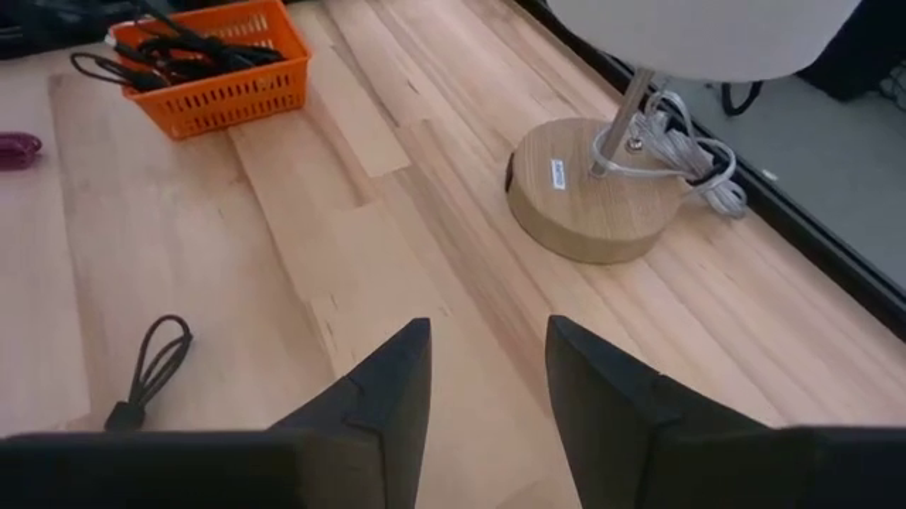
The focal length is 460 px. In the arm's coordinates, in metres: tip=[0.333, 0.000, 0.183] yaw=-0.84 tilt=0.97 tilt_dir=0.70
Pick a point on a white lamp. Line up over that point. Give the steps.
White lamp: at (599, 176)
Going straight down, the gripper lands at: (452, 479)
Gap right in the image: about 0.119 m
Gap up in the image: about 0.220 m
Image right, in the arm's axes = (cos(yaw), sin(yaw)) = (cos(-0.84), sin(-0.84)) = (0.667, -0.745)
Image up, in the arm's axes = (-sin(yaw), cos(yaw)) = (0.745, 0.667)
Move = gap right * image right + gap up * image up = 0.119 * (0.667, -0.745) + 0.220 * (0.745, 0.667) = (0.243, 0.058) m
Goal = tip + move = (0.333, 0.000) + (0.243, 0.058) = (0.576, 0.058) m
Length of the move = sqrt(0.243^2 + 0.058^2) = 0.250 m
Lined up already (within 0.02 m)? 0.250 >= 0.02, so no
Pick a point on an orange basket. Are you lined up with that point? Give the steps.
Orange basket: at (193, 108)
Going straight down, the gripper lands at: (452, 479)
Gap right in the image: about -0.222 m
Gap up in the image: about 0.280 m
Image right, in the arm's axes = (cos(yaw), sin(yaw)) = (cos(-0.84), sin(-0.84)) = (0.667, -0.745)
Image up, in the arm's axes = (-sin(yaw), cos(yaw)) = (0.745, 0.667)
Move = gap right * image right + gap up * image up = -0.222 * (0.667, -0.745) + 0.280 * (0.745, 0.667) = (0.061, 0.352) m
Goal = tip + move = (0.333, 0.000) + (0.061, 0.352) = (0.394, 0.352) m
Length of the move = sqrt(0.061^2 + 0.352^2) = 0.357 m
Lined up (within 0.02 m)? 0.357 >= 0.02, so no
